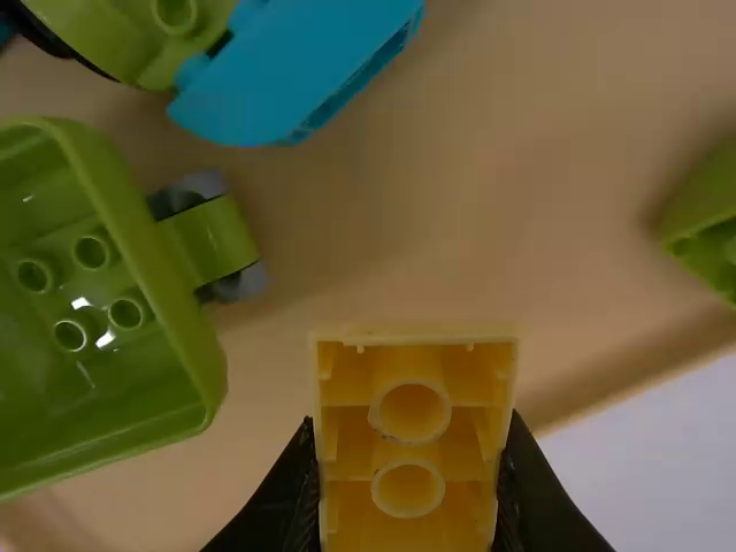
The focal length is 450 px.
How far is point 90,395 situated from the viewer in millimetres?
122

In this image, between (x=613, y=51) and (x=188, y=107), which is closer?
(x=188, y=107)

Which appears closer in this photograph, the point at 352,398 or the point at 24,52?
the point at 352,398

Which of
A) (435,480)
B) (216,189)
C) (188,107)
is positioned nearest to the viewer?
(435,480)

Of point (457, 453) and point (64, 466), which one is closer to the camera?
point (457, 453)

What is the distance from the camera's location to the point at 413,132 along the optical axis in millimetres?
120

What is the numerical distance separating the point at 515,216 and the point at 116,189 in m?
0.098

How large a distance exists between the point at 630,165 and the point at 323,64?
0.289ft

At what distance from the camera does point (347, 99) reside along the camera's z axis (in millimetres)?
111

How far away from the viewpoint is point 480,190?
0.408 feet

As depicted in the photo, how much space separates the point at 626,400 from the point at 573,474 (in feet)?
0.104

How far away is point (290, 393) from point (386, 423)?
7.8 cm

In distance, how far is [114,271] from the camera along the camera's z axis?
0.111 meters

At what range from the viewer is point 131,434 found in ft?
0.338

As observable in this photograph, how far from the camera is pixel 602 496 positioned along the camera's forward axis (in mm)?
153

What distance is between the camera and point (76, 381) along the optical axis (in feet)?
0.400

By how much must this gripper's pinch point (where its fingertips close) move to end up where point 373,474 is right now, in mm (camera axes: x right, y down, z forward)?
(-1, -4, -25)

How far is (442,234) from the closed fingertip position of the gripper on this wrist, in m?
0.061

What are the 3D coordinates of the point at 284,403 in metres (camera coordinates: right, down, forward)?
(-0.030, 0.040, 0.145)

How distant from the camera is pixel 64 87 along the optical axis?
118mm

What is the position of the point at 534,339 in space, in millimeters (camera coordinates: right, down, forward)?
(48, 18, 137)

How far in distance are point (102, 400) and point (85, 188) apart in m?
0.069

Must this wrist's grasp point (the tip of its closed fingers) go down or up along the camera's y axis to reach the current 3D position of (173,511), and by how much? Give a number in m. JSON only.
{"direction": "down", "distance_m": 0.048}

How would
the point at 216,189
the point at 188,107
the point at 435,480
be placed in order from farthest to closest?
the point at 216,189
the point at 188,107
the point at 435,480

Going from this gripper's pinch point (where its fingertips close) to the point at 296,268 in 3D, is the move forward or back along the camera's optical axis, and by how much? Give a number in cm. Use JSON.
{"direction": "forward", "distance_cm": 3.7}

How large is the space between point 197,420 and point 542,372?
0.329 ft

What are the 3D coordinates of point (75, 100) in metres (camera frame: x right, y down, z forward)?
(-0.081, -0.048, 0.119)
